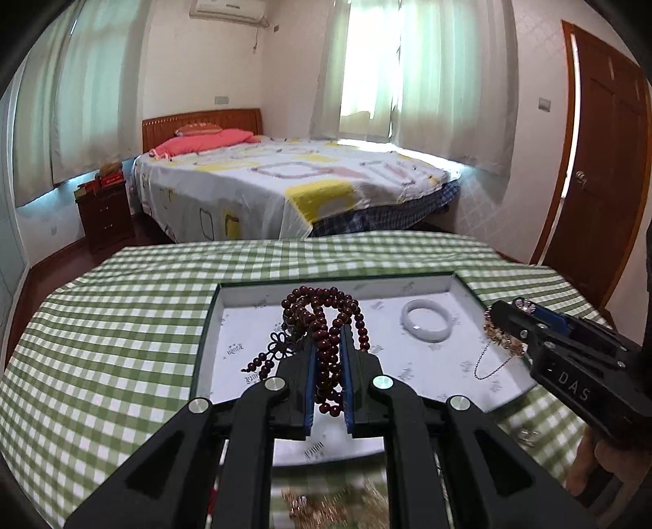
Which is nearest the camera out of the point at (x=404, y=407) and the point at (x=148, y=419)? The point at (x=404, y=407)
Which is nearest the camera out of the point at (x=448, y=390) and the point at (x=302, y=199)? The point at (x=448, y=390)
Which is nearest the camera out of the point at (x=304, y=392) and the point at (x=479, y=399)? The point at (x=304, y=392)
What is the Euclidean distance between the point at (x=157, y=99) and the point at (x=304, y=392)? 267.3 cm
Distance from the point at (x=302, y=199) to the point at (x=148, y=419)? 49.9 cm
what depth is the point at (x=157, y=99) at 146.1 cm
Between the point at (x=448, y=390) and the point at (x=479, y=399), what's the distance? 3.9 cm
